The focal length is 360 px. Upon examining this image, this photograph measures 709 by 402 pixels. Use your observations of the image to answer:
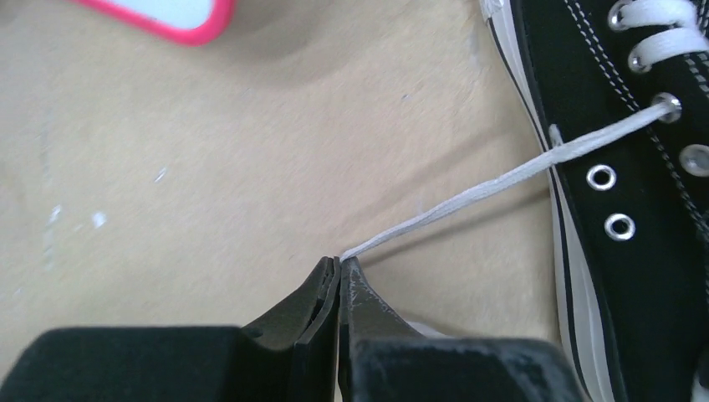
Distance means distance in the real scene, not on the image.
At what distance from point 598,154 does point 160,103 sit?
0.182m

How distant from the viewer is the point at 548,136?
0.132 meters

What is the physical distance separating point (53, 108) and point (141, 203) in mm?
63

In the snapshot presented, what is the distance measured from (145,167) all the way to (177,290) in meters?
0.058

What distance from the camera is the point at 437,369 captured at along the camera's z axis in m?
0.031

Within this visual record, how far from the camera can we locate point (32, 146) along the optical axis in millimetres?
168

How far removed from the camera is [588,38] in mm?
126

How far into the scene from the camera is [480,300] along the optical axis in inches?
6.08

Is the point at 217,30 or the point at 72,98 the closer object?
the point at 217,30

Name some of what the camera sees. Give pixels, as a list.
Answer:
- white lace [502,179]

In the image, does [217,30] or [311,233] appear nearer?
[217,30]

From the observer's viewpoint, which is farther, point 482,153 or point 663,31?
point 482,153

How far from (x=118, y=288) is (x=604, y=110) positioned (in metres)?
0.215

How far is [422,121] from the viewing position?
0.510 ft

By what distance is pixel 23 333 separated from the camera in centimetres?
16.9

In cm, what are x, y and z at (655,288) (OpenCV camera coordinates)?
(9.7, 2.8, 11.7)

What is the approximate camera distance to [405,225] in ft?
0.509

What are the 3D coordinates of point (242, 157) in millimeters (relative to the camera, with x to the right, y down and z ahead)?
(-53, -21, 161)
